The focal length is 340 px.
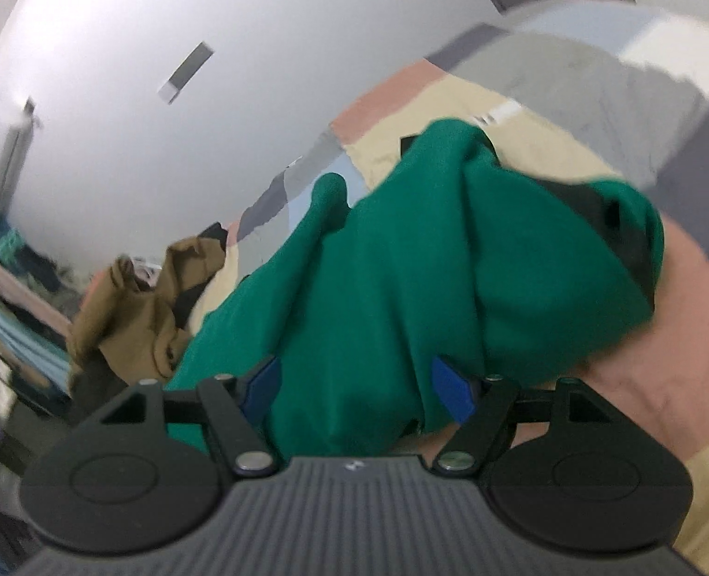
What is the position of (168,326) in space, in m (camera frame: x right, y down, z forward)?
(-0.356, 0.076, 0.592)

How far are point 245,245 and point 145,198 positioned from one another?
134.4 centimetres

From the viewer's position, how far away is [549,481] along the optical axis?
45 millimetres

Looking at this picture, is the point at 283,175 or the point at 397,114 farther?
the point at 283,175

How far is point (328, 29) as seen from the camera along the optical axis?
1.26 metres

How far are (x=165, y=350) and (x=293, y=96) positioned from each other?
1369 mm

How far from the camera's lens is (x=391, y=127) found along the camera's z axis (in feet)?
1.63

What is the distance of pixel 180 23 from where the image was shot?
3.573 feet

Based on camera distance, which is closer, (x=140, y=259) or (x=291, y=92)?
(x=291, y=92)

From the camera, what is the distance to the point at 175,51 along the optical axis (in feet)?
3.84

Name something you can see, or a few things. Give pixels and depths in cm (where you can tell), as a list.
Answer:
- green garment (444, 270)
- brown garment (132, 313): 59.2 cm
- bedspread (583, 131): 23.7 cm

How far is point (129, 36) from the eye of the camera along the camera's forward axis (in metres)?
1.05

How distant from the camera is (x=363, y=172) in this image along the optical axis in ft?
1.57

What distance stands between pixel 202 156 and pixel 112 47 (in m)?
0.81

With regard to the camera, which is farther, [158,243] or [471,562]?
[158,243]

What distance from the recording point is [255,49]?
1.26 metres

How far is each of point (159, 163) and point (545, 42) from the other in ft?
5.72

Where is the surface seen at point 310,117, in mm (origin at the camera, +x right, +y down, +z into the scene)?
(-215, -828, 1526)
